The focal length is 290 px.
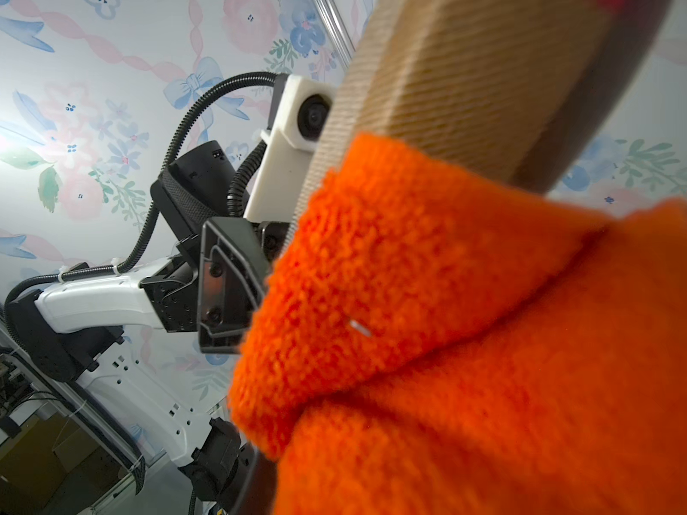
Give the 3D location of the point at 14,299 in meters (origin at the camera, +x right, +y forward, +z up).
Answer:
(-0.382, 0.284, -0.046)

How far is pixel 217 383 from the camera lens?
0.754 meters

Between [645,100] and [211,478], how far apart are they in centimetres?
82.8

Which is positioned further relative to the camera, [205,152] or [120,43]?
[120,43]

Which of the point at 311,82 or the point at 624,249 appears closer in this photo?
the point at 624,249

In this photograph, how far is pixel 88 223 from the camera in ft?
1.872

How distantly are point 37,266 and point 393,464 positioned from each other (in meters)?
0.834

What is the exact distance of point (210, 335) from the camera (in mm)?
135

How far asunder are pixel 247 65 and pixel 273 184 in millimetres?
705

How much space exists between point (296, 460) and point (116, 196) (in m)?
0.754

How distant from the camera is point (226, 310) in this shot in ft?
0.447

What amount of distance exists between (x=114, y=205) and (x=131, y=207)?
0.111 ft

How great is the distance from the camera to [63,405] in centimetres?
53.8

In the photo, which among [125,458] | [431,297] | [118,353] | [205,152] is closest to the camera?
[431,297]

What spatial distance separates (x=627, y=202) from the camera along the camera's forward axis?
56.9cm

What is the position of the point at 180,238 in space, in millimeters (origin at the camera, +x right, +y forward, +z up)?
(-144, 237, 15)

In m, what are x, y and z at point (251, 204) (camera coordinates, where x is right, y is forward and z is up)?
(-0.057, 0.170, 0.030)

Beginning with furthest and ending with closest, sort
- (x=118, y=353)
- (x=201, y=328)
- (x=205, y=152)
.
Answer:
(x=118, y=353)
(x=205, y=152)
(x=201, y=328)

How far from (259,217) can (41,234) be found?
698 mm

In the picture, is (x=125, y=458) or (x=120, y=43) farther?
(x=125, y=458)

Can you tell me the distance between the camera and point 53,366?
0.319m

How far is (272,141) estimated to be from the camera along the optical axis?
15.4 cm

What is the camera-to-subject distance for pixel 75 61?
0.525 metres
